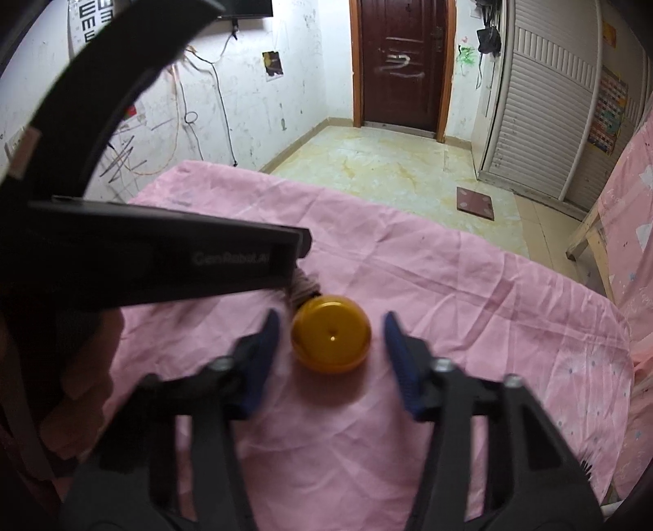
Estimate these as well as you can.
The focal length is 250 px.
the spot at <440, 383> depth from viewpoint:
7 cm
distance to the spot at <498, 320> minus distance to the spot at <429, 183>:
-144 cm
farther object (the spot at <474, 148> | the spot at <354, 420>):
The spot at <474, 148>
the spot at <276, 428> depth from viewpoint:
10 cm
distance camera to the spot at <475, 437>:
9 cm
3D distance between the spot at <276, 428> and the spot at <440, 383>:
8 cm
